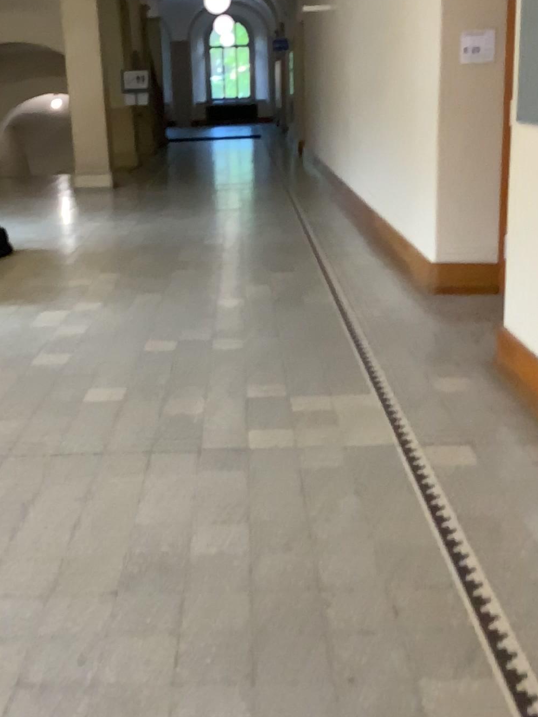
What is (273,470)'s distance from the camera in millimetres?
3370

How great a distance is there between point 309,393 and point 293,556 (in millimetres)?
1455

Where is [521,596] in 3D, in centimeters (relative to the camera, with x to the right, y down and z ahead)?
(72, 68, 255)

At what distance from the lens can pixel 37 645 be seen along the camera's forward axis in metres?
2.35

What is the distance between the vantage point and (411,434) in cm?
369

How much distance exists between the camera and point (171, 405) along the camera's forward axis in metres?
4.03

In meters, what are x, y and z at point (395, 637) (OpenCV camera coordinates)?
(0.34, 0.75, 2.38)

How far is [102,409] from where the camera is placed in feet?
13.1

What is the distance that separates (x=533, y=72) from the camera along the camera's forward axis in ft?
11.9

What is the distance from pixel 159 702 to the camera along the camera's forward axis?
7.06 feet

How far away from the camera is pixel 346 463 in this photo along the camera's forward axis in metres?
3.43

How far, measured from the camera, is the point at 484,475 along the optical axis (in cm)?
331

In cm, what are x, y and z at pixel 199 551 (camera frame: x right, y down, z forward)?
(-22, 62, 280)

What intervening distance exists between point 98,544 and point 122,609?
1.26 ft
